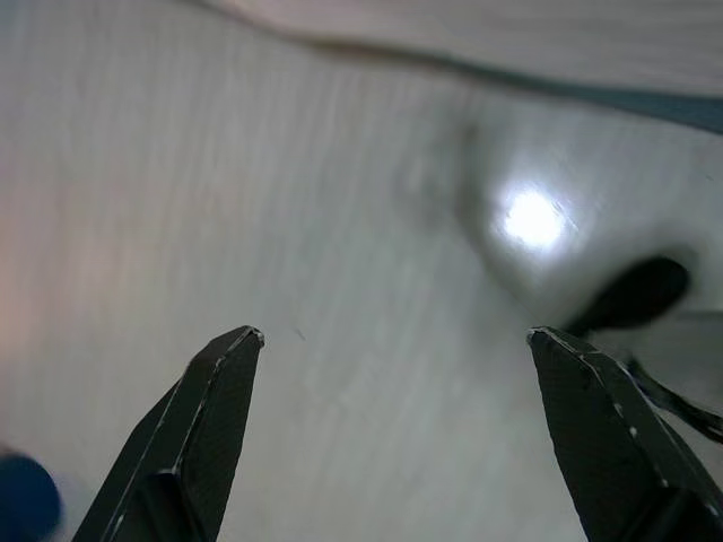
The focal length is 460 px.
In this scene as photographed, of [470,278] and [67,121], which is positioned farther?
[67,121]

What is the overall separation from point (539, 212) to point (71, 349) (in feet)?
2.85

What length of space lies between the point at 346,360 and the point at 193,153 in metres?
0.40

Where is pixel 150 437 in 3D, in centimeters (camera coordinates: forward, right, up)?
(7.1, -3.3, -2.6)

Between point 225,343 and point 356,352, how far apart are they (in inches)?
23.19

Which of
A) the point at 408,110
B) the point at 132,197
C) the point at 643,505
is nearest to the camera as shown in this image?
the point at 643,505

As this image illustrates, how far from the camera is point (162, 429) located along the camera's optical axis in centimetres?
7.3

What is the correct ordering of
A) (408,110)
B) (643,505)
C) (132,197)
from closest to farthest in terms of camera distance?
(643,505)
(408,110)
(132,197)

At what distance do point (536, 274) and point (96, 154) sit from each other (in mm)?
776

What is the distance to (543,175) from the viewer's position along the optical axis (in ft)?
1.89

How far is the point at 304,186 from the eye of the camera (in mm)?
654

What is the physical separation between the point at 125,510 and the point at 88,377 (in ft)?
3.16

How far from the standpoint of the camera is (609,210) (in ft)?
1.84

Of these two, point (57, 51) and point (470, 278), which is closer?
point (470, 278)

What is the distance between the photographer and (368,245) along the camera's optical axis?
0.64m

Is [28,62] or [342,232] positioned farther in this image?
[28,62]

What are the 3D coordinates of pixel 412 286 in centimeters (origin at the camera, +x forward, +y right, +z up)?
(63.4, 6.7, -2.2)

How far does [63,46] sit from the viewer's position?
84.5 cm

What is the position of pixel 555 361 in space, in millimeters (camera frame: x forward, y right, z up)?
(101, 42, -20)

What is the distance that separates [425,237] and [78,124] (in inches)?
26.95

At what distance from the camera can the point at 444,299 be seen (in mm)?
626

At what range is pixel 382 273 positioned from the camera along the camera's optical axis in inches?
25.46

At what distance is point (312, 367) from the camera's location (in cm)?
70.1
